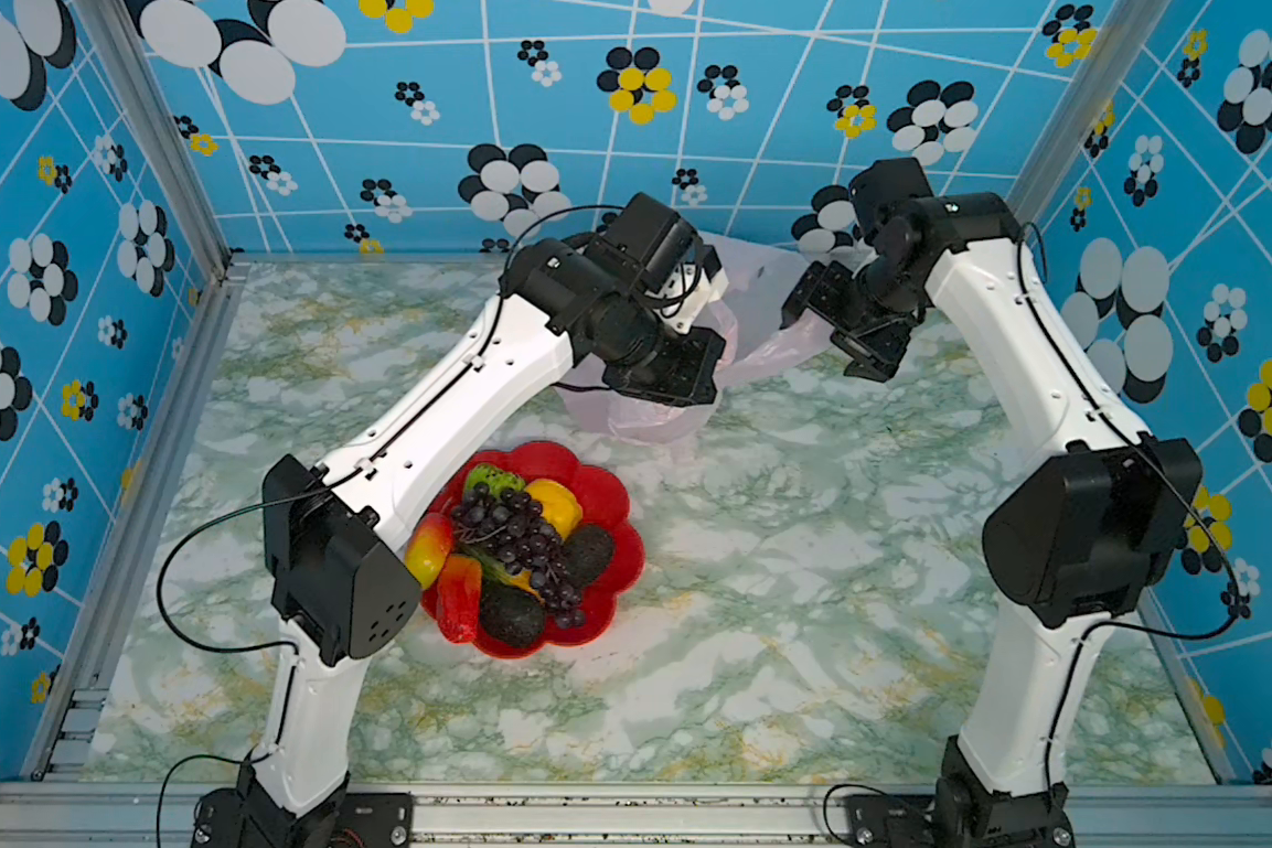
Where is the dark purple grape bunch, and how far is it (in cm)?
(508, 523), 84.8 cm
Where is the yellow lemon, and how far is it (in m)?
(560, 508), 0.898 m
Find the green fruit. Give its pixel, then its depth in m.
(498, 479), 0.915 m
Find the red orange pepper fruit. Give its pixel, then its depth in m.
(459, 578), 0.842 m
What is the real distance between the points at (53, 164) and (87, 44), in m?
0.16
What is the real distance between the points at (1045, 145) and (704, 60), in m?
0.48
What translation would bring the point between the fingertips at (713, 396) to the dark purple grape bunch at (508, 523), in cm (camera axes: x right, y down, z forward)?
-20.0, 13.8, 7.2
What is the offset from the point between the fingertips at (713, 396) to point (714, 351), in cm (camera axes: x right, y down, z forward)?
-1.6, -4.5, -8.9
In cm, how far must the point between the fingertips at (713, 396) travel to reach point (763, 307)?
10.9
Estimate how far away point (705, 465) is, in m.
1.01
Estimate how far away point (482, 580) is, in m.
0.86
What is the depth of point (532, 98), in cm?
106.4
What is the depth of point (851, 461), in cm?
100.9
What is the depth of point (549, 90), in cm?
105.7
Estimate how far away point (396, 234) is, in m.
1.22
